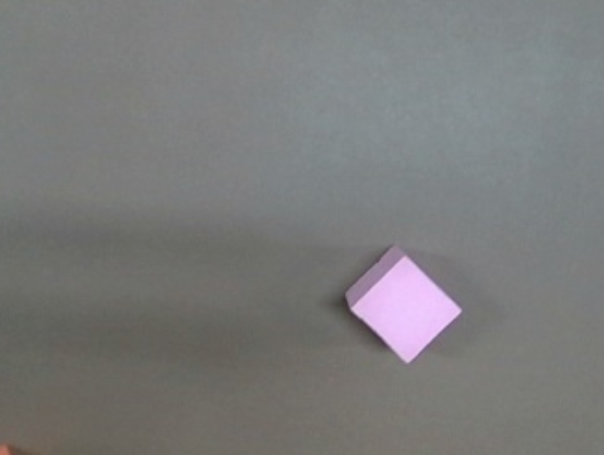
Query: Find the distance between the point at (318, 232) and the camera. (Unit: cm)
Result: 59.9
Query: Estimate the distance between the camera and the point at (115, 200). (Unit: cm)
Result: 59.8
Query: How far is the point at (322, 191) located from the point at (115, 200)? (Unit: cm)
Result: 17.3
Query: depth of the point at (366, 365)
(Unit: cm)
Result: 61.1
